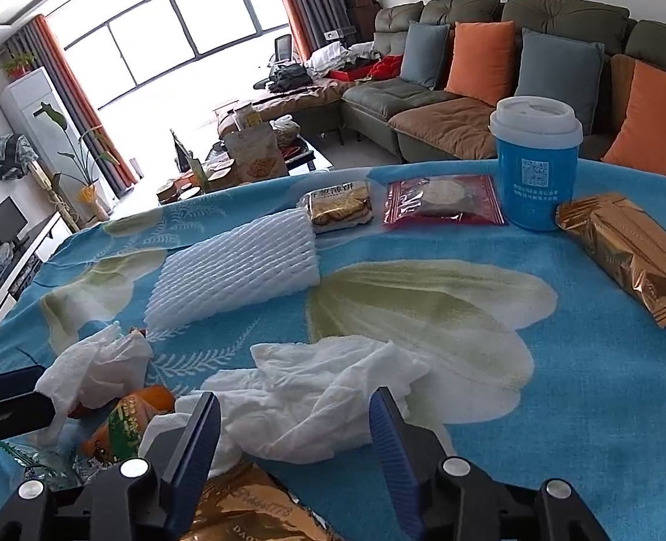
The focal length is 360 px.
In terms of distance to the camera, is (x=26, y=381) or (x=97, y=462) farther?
(x=26, y=381)

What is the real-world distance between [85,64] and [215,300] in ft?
17.161

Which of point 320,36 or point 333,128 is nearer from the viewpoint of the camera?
point 333,128

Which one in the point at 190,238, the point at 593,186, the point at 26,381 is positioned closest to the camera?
the point at 26,381

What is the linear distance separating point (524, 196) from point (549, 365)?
4.19 inches

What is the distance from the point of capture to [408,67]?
1835 millimetres

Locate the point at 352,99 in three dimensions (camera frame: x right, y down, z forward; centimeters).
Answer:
(13.0, -97.1, 190.0)

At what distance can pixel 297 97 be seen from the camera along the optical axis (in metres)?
2.127

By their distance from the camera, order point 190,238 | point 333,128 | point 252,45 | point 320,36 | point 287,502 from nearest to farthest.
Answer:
point 287,502, point 190,238, point 333,128, point 320,36, point 252,45

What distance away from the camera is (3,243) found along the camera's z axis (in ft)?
5.929

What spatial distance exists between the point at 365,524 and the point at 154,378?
14.5 centimetres

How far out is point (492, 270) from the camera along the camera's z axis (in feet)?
0.614

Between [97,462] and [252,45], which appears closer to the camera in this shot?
[97,462]

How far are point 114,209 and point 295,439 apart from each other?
3.603 metres

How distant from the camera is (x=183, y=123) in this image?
4.239m

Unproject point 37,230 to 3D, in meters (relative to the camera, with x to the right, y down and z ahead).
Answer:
(-2.220, -0.382, 2.083)

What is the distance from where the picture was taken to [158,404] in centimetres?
15.5

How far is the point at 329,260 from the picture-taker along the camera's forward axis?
228mm

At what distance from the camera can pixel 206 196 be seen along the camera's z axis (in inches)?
13.28

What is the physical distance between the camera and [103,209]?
2.818 meters

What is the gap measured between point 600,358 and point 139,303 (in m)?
0.301

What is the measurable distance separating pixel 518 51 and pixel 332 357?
5.181 ft

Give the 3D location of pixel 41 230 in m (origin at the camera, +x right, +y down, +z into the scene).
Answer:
(-2.148, -0.376, 2.056)
